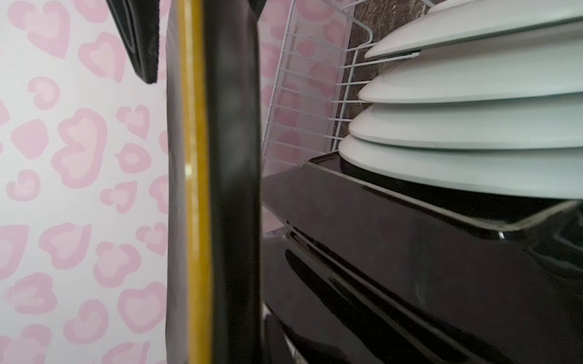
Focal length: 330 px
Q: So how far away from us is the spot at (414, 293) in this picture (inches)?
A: 5.1 in
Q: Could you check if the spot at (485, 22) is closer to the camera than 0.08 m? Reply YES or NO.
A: NO
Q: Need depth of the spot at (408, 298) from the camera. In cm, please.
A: 12.9 cm
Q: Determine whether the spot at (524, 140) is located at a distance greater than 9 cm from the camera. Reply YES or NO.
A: YES
